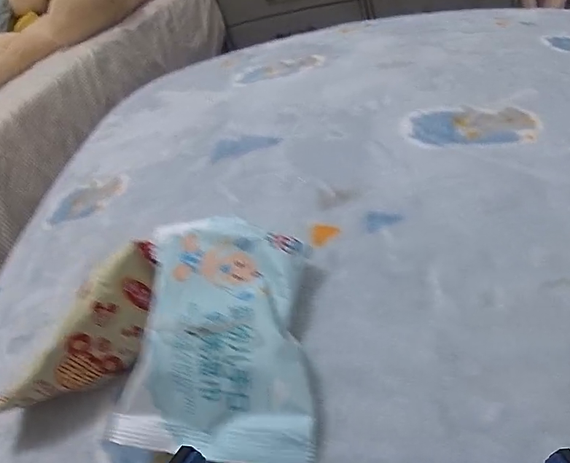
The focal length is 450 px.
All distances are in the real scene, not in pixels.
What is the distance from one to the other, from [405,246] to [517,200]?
63mm

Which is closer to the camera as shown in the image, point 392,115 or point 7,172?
point 392,115

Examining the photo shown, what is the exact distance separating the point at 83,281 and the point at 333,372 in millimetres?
178

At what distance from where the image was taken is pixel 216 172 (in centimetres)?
29.8

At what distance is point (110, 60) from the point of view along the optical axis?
85.9 cm

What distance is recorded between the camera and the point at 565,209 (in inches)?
7.23

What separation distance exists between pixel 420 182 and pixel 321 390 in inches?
4.90

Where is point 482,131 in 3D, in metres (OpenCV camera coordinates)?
(0.115, -0.065, 0.250)

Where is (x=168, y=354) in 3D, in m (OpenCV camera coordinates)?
(-0.043, 0.042, 0.153)

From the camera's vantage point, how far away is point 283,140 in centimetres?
30.4

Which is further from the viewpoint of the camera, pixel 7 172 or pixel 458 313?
pixel 7 172

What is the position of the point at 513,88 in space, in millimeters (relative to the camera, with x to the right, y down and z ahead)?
(157, -112, 285)

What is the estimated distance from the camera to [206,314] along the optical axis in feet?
0.52

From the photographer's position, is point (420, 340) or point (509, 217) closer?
point (420, 340)

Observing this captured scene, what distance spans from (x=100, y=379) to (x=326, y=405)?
0.343ft

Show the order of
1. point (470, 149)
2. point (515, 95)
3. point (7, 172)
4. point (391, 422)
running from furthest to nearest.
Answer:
point (7, 172)
point (515, 95)
point (470, 149)
point (391, 422)

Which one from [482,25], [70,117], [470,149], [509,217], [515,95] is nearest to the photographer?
[509,217]

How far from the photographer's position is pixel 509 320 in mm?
150

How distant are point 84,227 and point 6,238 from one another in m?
0.38

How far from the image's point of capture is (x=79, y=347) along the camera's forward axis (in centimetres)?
17.1

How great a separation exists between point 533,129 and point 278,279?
185mm

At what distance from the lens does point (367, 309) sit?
17.6 centimetres

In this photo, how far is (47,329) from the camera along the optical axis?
239mm
